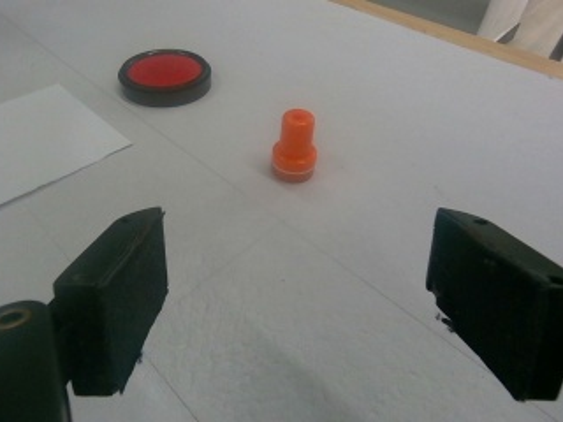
width of the stamp? Tell me briefly.
From the image, the width of the stamp is estimated at 2.2 cm.
How long is the stamp from one end to the other? Tell me briefly.
The longest measurement of the stamp is around 4.1 cm.
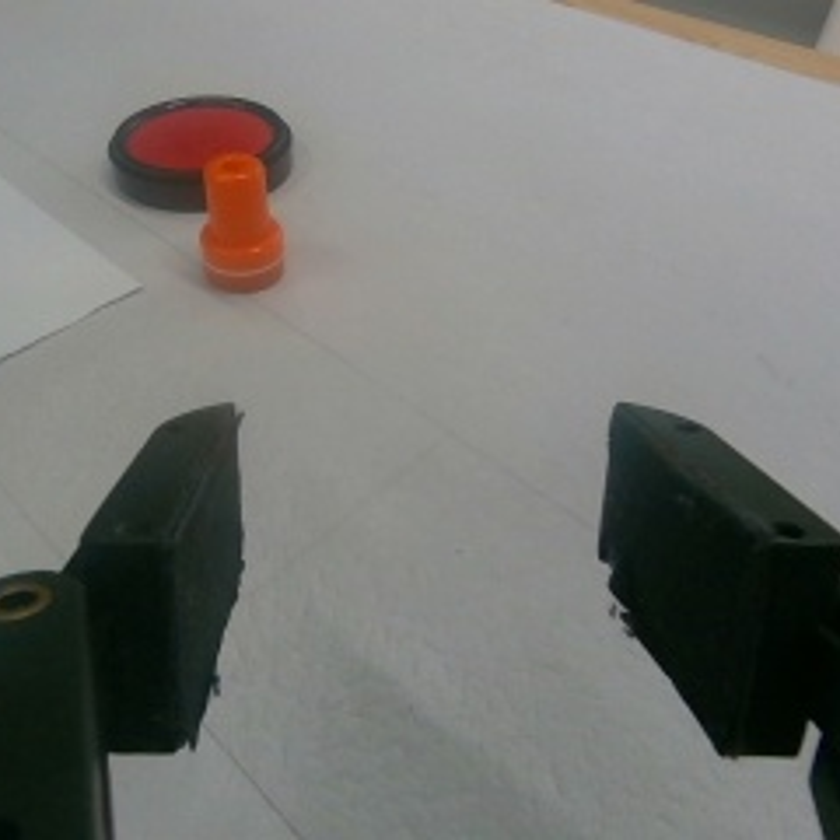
width of the orange stamp? Tell me briefly.
From the image, the width of the orange stamp is estimated at 2.2 cm.
How long is the orange stamp from one end to the other? Tell me briefly.
The longest measurement of the orange stamp is around 4.1 cm.
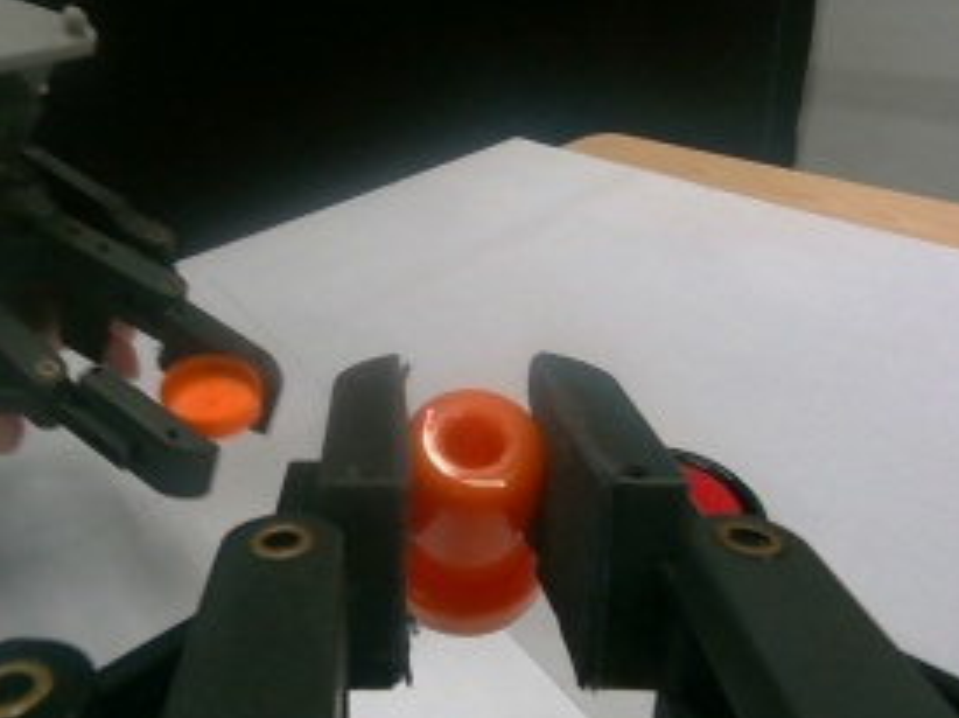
width of the cap? Tell me briefly.
From the image, the width of the cap is estimated at 2.7 cm.
